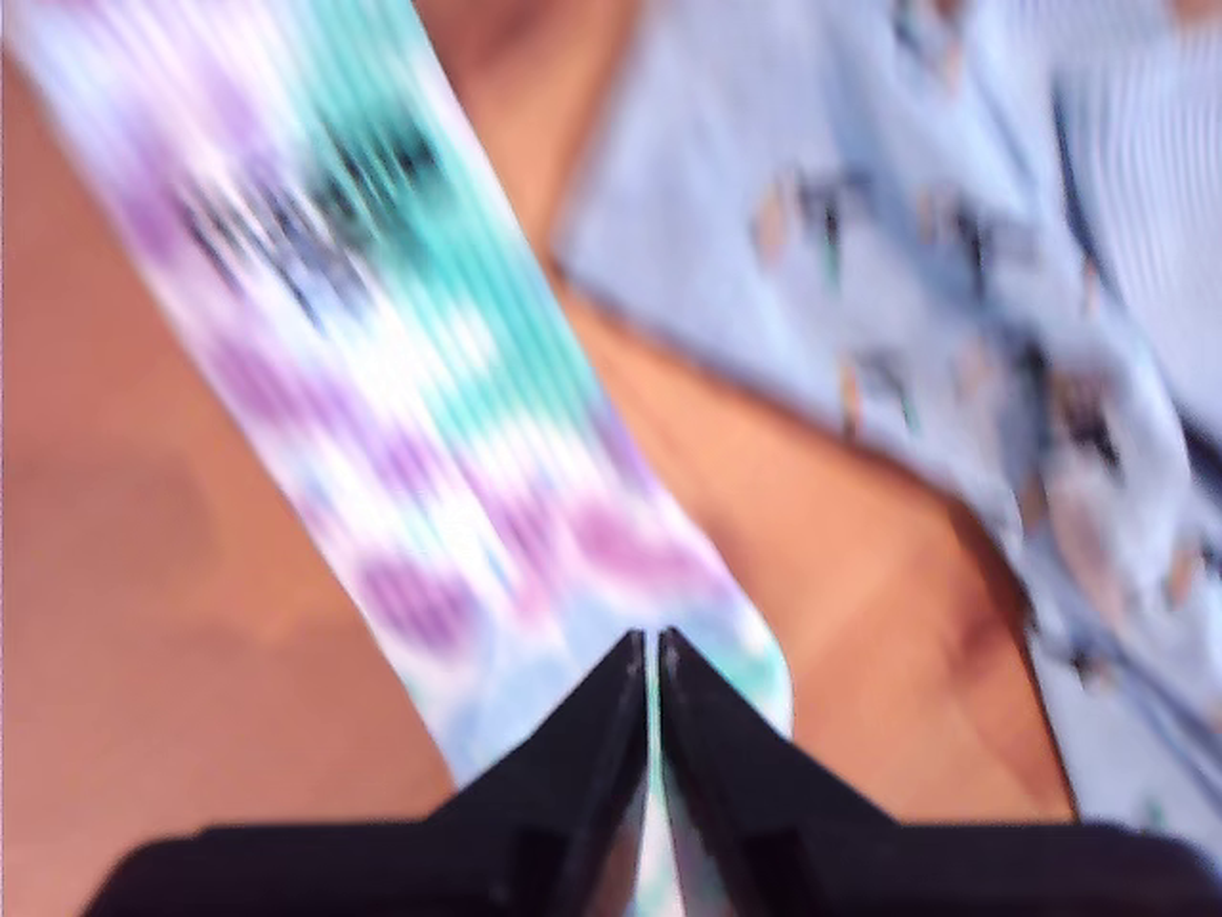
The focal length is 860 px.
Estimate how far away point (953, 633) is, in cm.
23.5
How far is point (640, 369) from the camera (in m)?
0.207
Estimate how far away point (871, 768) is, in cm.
23.3
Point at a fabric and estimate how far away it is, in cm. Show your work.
Position in the image: (281, 157)
Opposite edges: (257, 453), (547, 287)
Size in pixels = sqrt((547 - 257)**2 + (453 - 287)**2) = 334 px
Real size ~ 7.3 cm
Distance = focal length * real size / size in pixels = 860 * 7.3 / 334 = 18.8 cm
